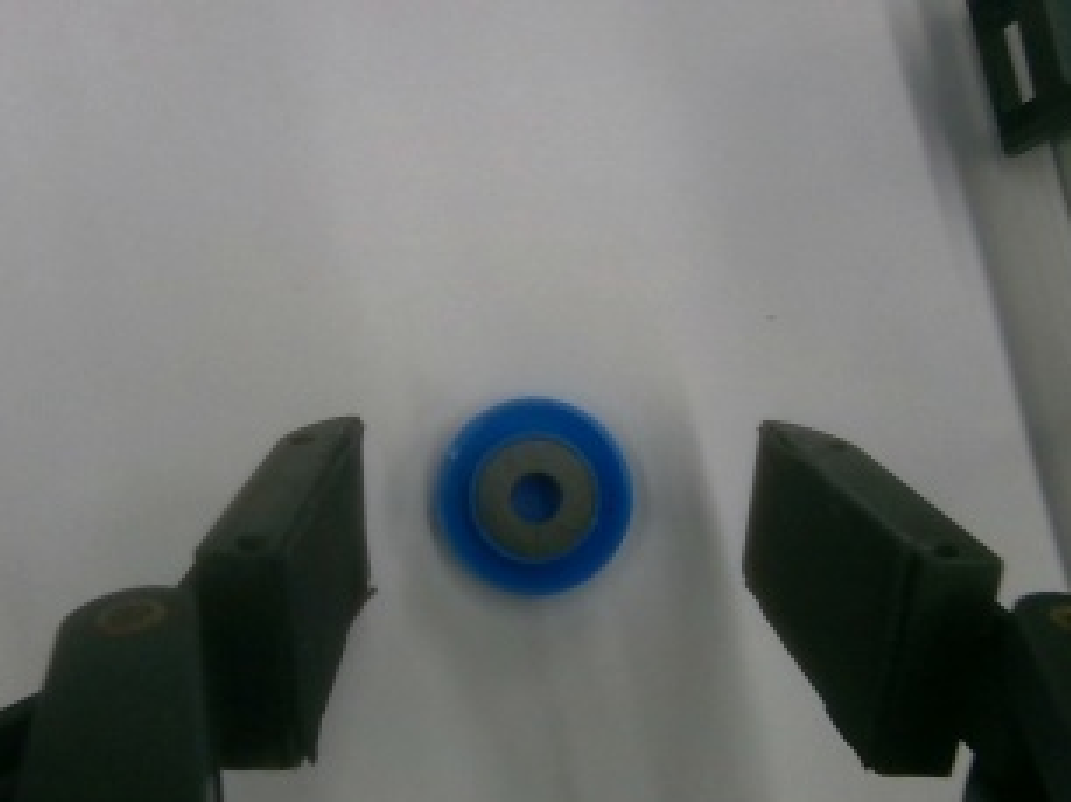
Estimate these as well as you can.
The blue disc is roughly one inch across.
